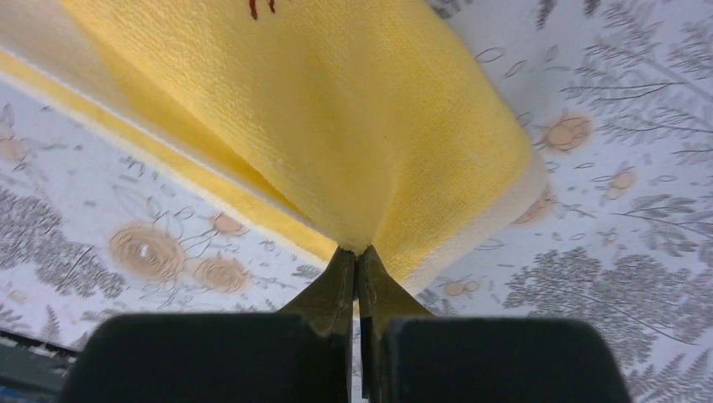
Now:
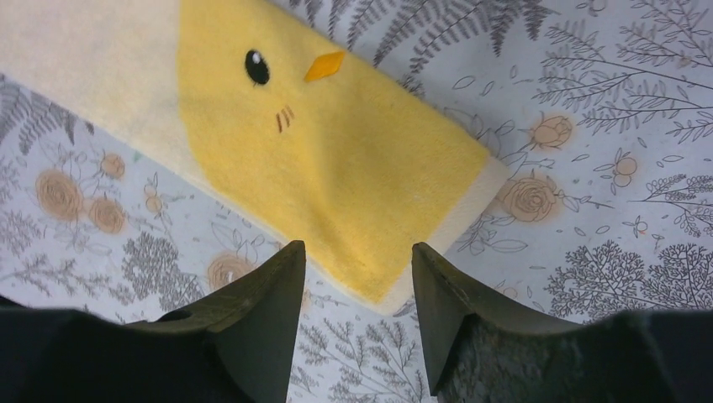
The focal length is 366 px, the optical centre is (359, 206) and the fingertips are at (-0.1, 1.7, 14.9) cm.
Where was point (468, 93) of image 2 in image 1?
[491, 70]
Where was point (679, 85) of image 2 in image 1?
[705, 105]
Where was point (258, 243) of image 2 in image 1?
[185, 216]
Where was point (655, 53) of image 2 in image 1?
[704, 63]
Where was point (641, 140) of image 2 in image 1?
[647, 156]
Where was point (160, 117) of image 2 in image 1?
out of view
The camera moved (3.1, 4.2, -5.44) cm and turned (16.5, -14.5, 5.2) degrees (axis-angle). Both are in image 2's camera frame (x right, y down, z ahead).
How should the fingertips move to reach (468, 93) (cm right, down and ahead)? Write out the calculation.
In image 1: (491, 70)
Lens distortion: small
With the camera's turn undone = (491, 70) rotated by (-16.5, 14.5, -5.2) degrees = (585, 156)
Shift in x = 585 - 468 = 117 px
Pixels from centre = 585 - 359 = 226 px
Depth = (focal length * move right - pixels from centre * move ahead) / shift = (366 * 3.1 - 226 * (-5.44)) / 117 = (1134.6 - (-1229.44)) / 117 = 2364.04 / 117 = 20.2 cm
Right of the camera = (x - centre x) * depth / focal length = (468 - 359) * 20.2 / 366 = 6.0 cm
Down from the camera = (y - centre y) * depth / focal length = (93 - 206) * 20.2 / 366 = -6.2 cm
From the fingertips = (right, down, depth) - fingertips = (6.0, -6.2, 20.2) - (-0.1, 1.7, 14.9) = (6.1, -7.9, 5.3) cm
Between the fingers? no
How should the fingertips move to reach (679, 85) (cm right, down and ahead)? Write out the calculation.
In image 1: (705, 105)
Lens distortion: small
With the camera's turn undone = (705, 105) rotated by (-16.5, 14.5, -5.2) degrees = (897, 154)
Shift in x = 897 - 679 = 218 px
Pixels from centre = 897 - 359 = 538 px
Depth = (focal length * move right - pixels from centre * move ahead) / shift = (366 * 3.1 - 538 * (-5.44)) / 218 = (1134.6 - (-2926.72)) / 218 = 4061.32 / 218 = 18.6 cm
Right of the camera ≈ 16.5 cm
Down from the camera ≈ -6.2 cm
From the fingertips = (right, down, depth) - fingertips = (16.5, -6.2, 18.6) - (-0.1, 1.7, 14.9) = (16.6, -7.9, 3.7) cm
Between the fingers? no
